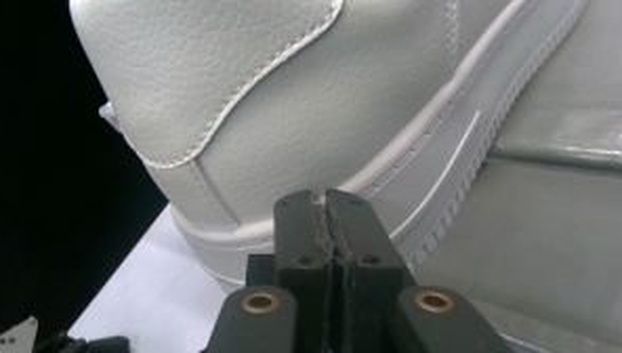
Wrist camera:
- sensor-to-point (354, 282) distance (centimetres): 7.7
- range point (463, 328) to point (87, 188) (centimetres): 134.7
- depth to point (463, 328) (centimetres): 6.4
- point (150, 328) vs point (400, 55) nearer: point (400, 55)
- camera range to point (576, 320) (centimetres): 28.9
